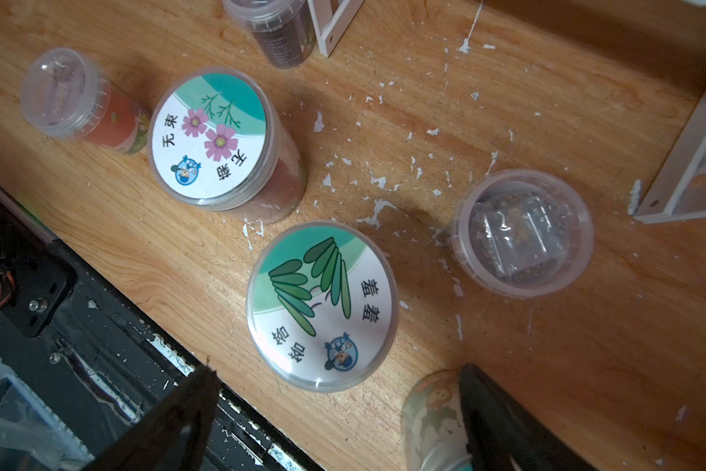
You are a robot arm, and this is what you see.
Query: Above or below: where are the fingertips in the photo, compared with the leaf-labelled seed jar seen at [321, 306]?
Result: below
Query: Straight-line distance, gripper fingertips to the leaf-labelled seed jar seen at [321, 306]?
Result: about 46 mm
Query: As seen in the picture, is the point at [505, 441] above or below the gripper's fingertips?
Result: below
